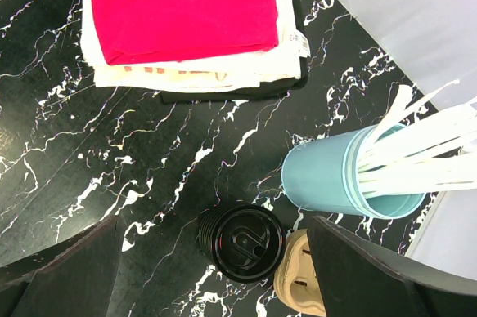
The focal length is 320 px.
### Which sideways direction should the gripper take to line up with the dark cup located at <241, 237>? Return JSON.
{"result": "right"}

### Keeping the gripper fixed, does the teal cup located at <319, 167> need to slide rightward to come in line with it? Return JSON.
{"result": false}

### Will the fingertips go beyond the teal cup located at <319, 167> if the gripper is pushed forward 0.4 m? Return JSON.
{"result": true}

